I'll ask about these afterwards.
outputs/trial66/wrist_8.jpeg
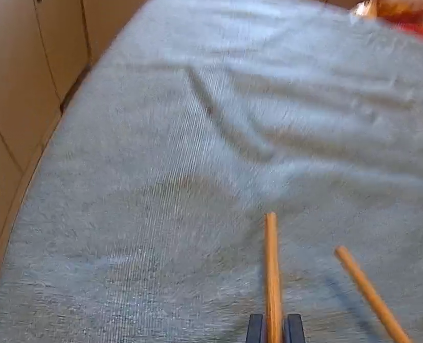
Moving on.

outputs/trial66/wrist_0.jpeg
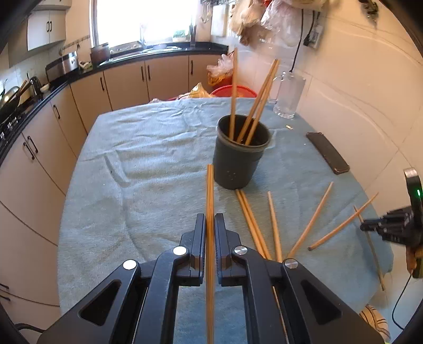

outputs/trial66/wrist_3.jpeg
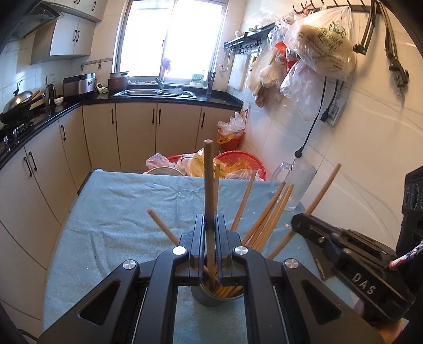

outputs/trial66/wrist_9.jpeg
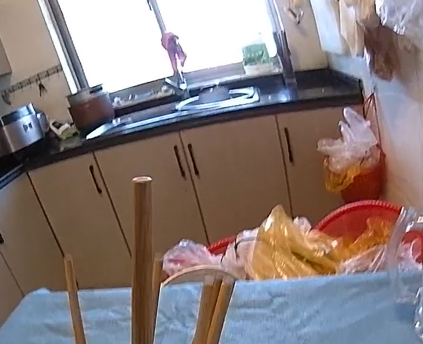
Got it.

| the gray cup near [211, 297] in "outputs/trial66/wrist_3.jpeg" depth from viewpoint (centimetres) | 17.0 |
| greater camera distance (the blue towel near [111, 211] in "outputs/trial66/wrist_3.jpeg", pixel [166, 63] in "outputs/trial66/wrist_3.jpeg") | pixel [166, 63] in "outputs/trial66/wrist_3.jpeg" |
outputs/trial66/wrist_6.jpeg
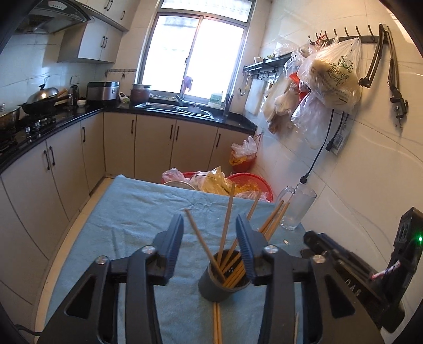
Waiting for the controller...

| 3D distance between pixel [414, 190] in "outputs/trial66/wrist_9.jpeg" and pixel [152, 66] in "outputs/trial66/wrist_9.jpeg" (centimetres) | 147.6 |
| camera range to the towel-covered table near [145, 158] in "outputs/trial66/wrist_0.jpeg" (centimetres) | 30.7 |
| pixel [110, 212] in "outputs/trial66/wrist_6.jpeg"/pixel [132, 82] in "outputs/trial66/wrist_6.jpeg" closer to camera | pixel [110, 212] in "outputs/trial66/wrist_6.jpeg" |
